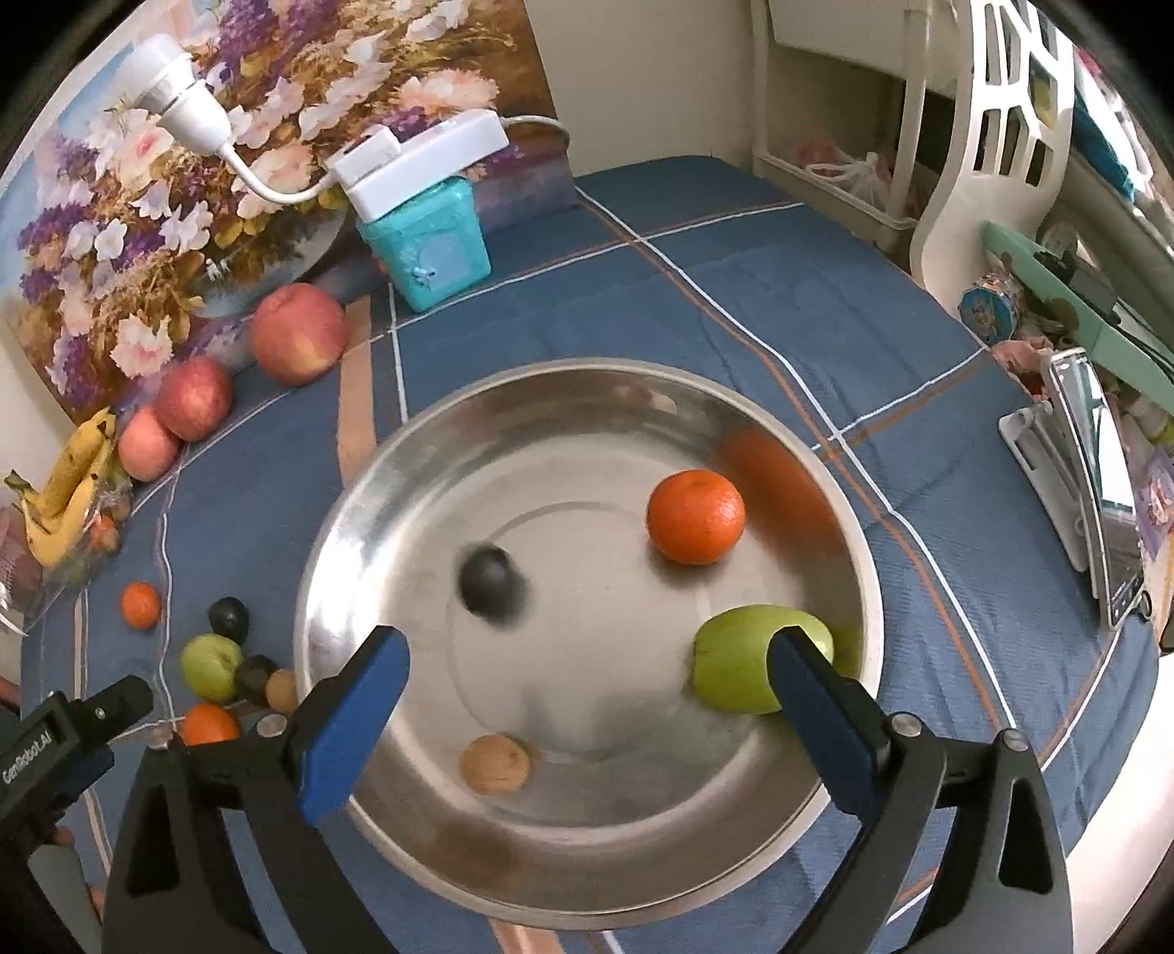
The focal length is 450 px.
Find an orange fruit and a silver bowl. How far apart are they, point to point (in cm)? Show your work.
Orange fruit: at (695, 518), depth ≈ 16.5 cm
Silver bowl: at (654, 803), depth ≈ 14.3 cm
Gap in the image plane ≈ 11.0 cm
Depth gap = 16.5 - 14.3 = 2.2 cm
Distance = √(gap in the image plane² + depth gap²) = √(11.0² + 2.2²) = 11.2 cm
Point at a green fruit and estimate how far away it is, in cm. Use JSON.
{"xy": [731, 643], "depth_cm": 14.0}
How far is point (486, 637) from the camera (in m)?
0.186
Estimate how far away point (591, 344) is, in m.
0.252
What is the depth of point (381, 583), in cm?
19.7
